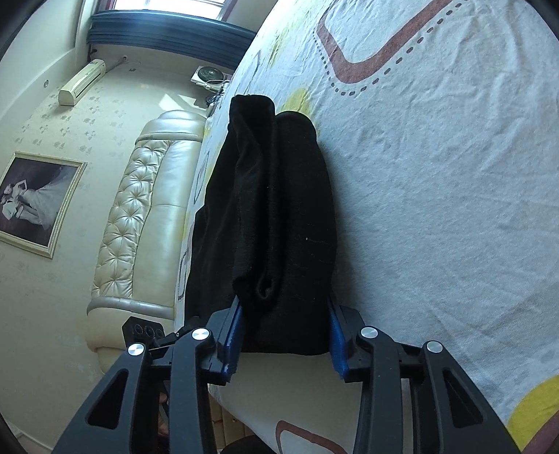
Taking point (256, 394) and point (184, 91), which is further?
point (184, 91)

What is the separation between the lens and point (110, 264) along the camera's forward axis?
0.903 m

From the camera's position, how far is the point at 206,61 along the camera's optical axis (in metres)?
2.001

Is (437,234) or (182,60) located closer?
(437,234)

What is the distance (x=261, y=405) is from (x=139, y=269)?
1.040 meters

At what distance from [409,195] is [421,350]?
6.2 centimetres

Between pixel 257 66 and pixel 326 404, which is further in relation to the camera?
pixel 257 66

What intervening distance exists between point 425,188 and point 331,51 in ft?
0.572

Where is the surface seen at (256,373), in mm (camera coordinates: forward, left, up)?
(171, 21, -131)

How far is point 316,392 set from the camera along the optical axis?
0.338ft

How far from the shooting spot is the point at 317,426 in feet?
0.302

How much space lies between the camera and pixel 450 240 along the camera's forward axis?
0.063 meters

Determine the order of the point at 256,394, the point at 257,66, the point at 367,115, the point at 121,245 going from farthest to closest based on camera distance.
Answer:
the point at 121,245, the point at 257,66, the point at 256,394, the point at 367,115

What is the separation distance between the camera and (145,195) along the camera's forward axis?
1.142 metres

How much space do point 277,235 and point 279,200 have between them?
18 mm

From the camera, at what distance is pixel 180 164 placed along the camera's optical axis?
1.286 meters

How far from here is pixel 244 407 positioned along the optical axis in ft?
0.585

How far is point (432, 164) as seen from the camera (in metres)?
0.074

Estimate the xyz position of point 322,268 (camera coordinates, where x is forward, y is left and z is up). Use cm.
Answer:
(9.8, -1.9, -1.9)

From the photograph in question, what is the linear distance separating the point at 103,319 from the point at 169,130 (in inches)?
51.04

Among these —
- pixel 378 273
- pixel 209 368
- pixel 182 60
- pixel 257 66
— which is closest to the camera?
pixel 209 368

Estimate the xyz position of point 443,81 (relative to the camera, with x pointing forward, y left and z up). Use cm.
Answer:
(6.5, -7.4, 6.8)

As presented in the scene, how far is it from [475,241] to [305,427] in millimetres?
141
